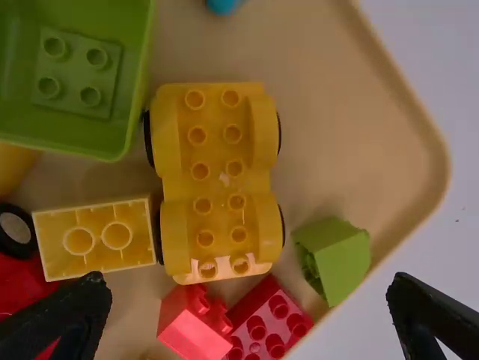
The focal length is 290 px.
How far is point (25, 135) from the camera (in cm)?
10.7
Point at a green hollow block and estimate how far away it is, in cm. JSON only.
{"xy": [78, 76], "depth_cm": 12.4}
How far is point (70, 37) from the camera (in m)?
0.12
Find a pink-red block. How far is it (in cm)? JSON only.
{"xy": [192, 322], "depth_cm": 13.6}
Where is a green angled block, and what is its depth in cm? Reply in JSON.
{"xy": [337, 259], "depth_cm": 14.8}
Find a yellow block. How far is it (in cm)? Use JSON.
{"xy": [98, 238], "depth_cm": 13.4}
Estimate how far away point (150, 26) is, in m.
0.10
